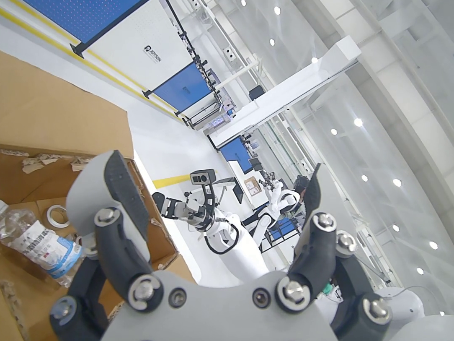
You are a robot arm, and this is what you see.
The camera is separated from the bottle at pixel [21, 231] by 28.6 centimeters.
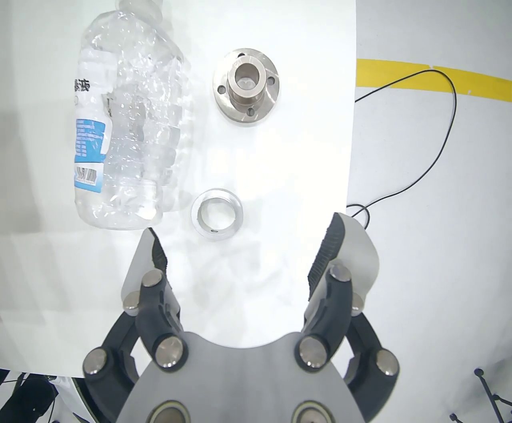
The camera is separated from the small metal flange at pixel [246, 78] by 16.2 centimeters.
